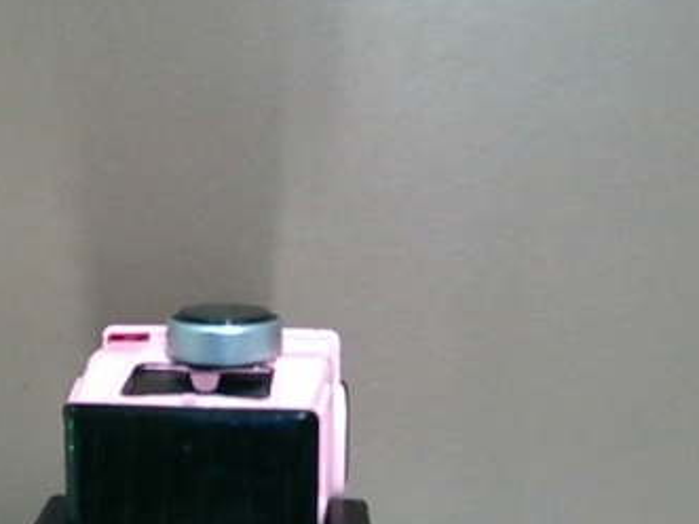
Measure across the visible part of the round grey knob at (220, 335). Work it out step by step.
Actual span ≈ 2.0 cm
Edges: (167, 335), (279, 335)
Span in pixels = 279 − 167 = 112 px
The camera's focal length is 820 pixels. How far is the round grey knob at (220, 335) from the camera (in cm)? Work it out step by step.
Depth = focal length × actual span ÷ span in pixels = 820 × 2.0 ÷ 112 = 14.6 cm
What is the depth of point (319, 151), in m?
0.235
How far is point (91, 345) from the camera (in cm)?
23.8
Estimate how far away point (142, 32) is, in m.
0.232
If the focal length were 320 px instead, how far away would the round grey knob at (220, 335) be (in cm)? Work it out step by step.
Depth = focal length × actual span ÷ span in pixels = 320 × 2.0 ÷ 112 = 5.7 cm
